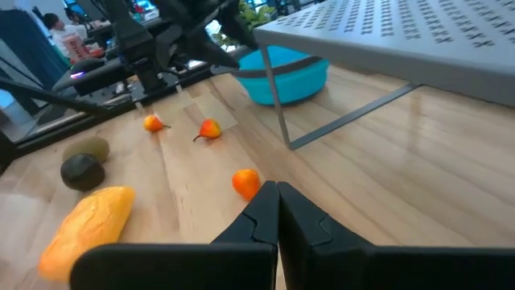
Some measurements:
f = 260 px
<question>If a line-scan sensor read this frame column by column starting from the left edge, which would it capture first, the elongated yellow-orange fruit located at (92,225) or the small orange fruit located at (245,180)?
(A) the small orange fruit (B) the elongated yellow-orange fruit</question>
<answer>(B) the elongated yellow-orange fruit</answer>
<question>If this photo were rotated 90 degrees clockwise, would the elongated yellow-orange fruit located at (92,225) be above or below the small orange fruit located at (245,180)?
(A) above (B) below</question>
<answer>(A) above</answer>
